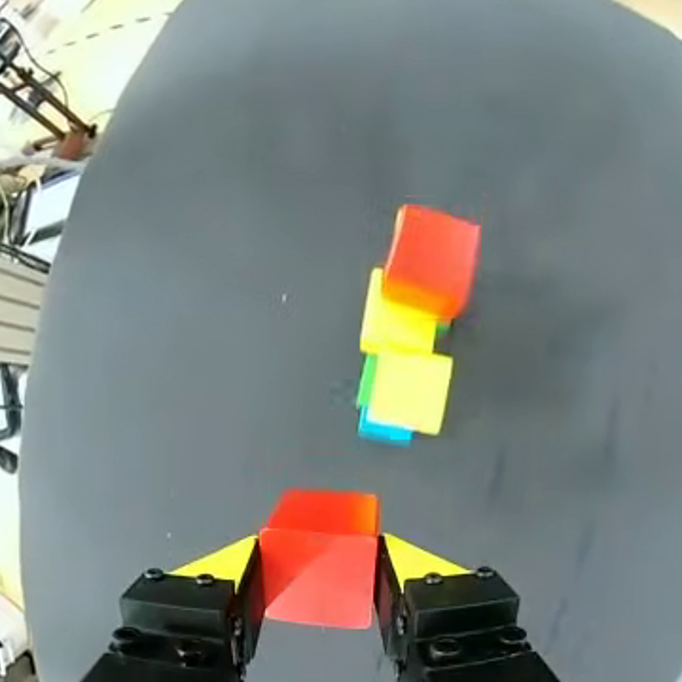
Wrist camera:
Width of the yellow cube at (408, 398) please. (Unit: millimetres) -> Roughly 30 millimetres.
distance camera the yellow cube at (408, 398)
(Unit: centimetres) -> Its depth is about 15.8 centimetres.
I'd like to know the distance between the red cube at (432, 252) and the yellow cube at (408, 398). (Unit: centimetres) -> About 5.8 centimetres apart.
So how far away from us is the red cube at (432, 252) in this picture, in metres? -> Close to 0.129 metres.
